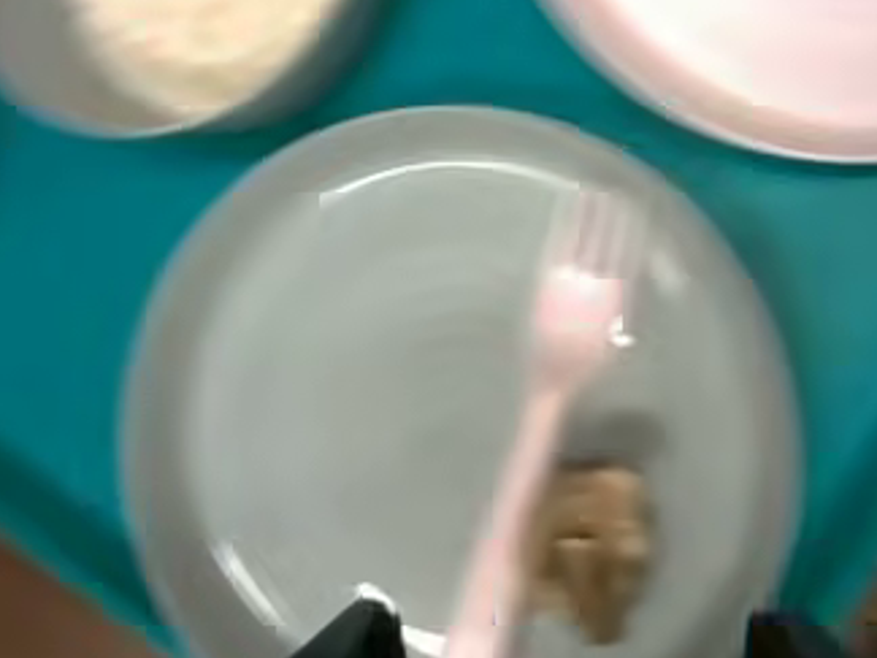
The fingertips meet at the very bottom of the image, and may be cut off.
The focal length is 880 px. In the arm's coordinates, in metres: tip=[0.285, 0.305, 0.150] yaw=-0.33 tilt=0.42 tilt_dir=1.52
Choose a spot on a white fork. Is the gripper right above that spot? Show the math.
White fork: at (529, 456)
Where the gripper would land: (640, 441)
Error right in the image ~ -0.031 m
Error up in the image ~ -0.004 m
Image right, in the arm's axes = (cos(yaw), sin(yaw)) = (cos(-0.33), sin(-0.33)) = (0.946, -0.324)
Image up, in the arm's axes = (-sin(yaw), cos(yaw)) = (0.324, 0.946)
Move = error right * image right + error up * image up = -0.031 * (0.946, -0.324) + (-0.004) * (0.324, 0.946) = (-0.031, 0.006) m
Goal = tip + move = (0.285, 0.305) + (-0.031, 0.006) = (0.254, 0.311) m
Length of the move = sqrt((-0.031)**2 + 0.006**2) = 0.032 m
Lined up (within 0.02 m)? 0.032 >= 0.02, so no
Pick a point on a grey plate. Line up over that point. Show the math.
Grey plate: at (312, 391)
Where the gripper would land: (640, 441)
Error right in the image ~ -0.098 m
Error up in the image ~ 0.012 m
Image right, in the arm's axes = (cos(yaw), sin(yaw)) = (cos(-0.33), sin(-0.33)) = (0.946, -0.324)
Image up, in the arm's axes = (-sin(yaw), cos(yaw)) = (0.324, 0.946)
Move = error right * image right + error up * image up = -0.098 * (0.946, -0.324) + 0.012 * (0.324, 0.946) = (-0.089, 0.043) m
Goal = tip + move = (0.285, 0.305) + (-0.089, 0.043) = (0.196, 0.348) m
Length of the move = sqrt((-0.089)**2 + 0.043**2) = 0.099 m
Already lined up (within 0.02 m)? 0.099 >= 0.02, so no
